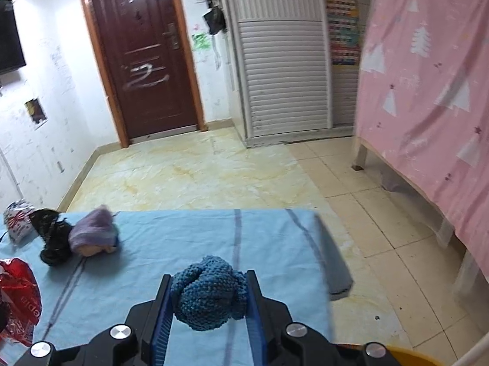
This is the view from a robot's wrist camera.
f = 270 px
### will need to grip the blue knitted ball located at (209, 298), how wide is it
About 3.1 centimetres.

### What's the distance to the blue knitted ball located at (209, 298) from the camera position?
About 9.9 centimetres.

